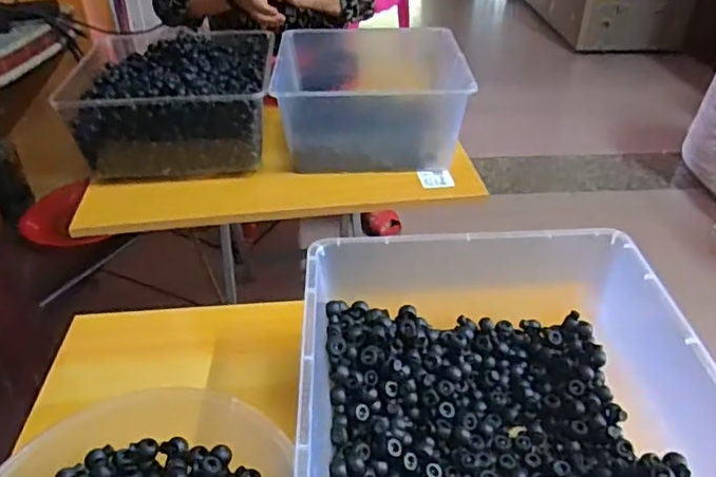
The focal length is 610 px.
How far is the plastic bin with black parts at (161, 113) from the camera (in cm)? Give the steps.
Edges: (49, 98), (264, 98)
Actual span ≈ 35.7 cm
Span in the image = 264 - 49 = 215 px
Distance = focal length * actual span / span in the image = 610 * 35.7 / 215 = 101.3 cm
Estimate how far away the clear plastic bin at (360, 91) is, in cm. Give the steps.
Edges: (268, 91), (477, 91)
Actual span ≈ 34.6 cm
Span in the image = 477 - 268 = 209 px
Distance = focal length * actual span / span in the image = 610 * 34.6 / 209 = 101.0 cm
